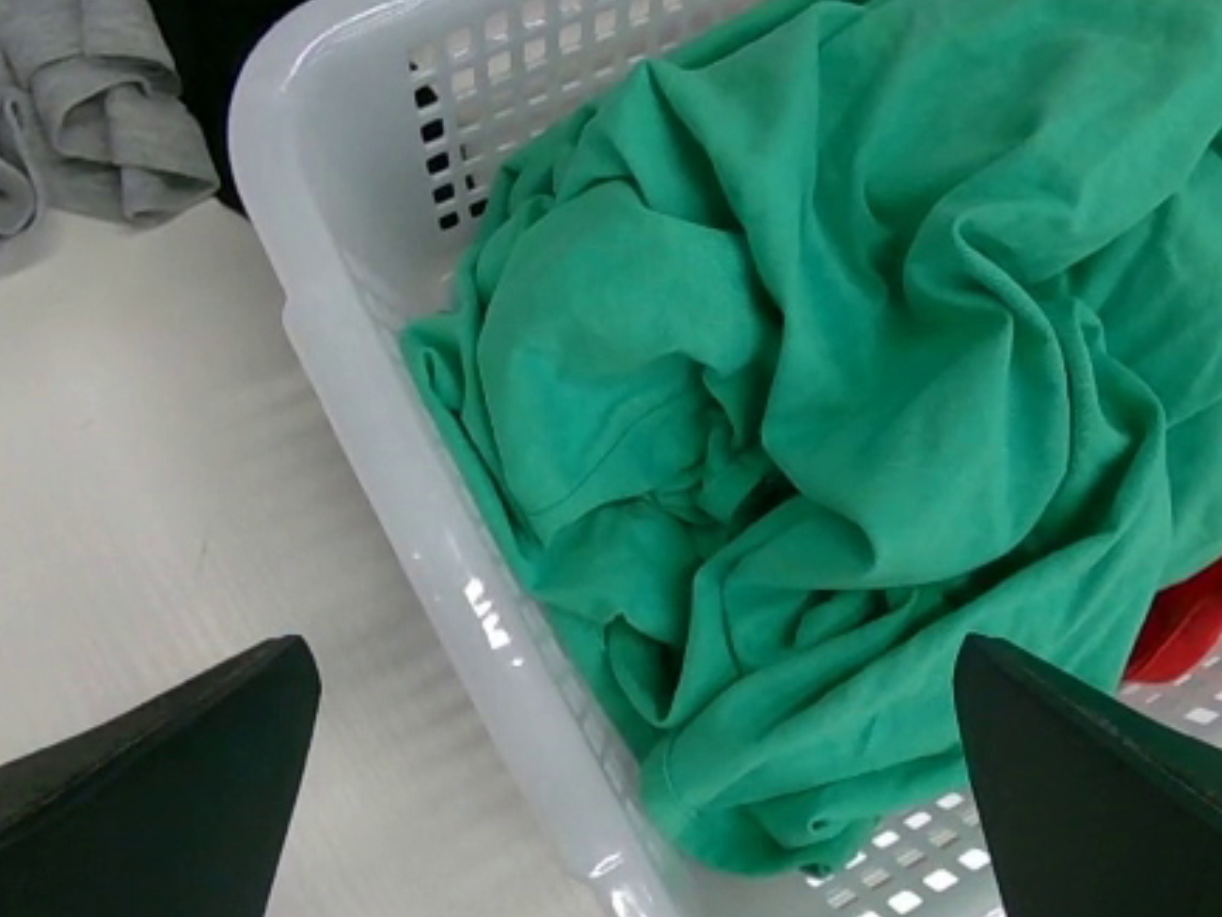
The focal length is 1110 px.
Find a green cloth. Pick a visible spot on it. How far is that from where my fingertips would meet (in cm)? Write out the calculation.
Where the fingertips would meet: at (632, 656), depth ≈ 14.9 cm
Green cloth: at (853, 339), depth ≈ 25.6 cm
Forward = object depth − fingertip depth = 25.6 − 14.9 = 10.7 cm
Right of the fingertips ≈ 5.0 cm
Down from the fingertips ≈ -6.1 cm
Straight-line distance = √(forward² + right² + down²) = √(10.7² + 5.0² + (-6.1)²) = 13.3 cm
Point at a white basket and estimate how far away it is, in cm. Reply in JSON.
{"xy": [385, 102], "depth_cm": 27.2}
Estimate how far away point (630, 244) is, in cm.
24.0
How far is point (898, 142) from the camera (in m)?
0.252
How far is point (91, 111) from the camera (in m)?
0.320
